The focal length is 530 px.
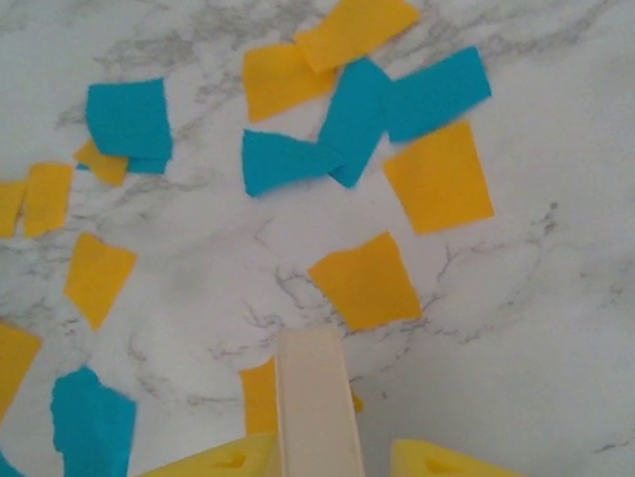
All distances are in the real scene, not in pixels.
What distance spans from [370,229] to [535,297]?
0.290ft

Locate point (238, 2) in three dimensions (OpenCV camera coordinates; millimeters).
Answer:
(-52, -156, 356)

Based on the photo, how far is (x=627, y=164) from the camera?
243mm

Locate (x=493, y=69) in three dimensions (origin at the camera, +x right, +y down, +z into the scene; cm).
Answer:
(9.3, -8.9, 27.9)

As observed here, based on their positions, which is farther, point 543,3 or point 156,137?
point 156,137

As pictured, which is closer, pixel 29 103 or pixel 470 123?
pixel 470 123

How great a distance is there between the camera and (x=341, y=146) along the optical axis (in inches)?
11.74

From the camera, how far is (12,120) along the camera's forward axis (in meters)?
0.41

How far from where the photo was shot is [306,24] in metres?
0.33

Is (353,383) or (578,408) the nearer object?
(578,408)

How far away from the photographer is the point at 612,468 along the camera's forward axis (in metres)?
0.21

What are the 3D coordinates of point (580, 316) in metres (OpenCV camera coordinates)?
(0.118, 0.035, 0.233)

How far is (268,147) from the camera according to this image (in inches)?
12.43

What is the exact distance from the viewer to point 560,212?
24.8 cm

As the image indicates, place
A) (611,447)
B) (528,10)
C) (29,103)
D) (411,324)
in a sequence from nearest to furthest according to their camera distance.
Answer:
(611,447), (411,324), (528,10), (29,103)

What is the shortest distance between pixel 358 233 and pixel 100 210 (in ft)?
0.58

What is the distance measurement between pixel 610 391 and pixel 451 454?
0.18 metres

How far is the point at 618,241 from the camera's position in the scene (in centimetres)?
23.6

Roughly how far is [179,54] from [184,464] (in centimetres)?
33.3

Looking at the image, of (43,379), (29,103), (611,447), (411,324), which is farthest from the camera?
(29,103)

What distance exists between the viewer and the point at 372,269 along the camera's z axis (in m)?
0.27

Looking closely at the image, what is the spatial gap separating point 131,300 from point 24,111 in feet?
0.61

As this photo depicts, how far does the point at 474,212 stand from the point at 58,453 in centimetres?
27.6
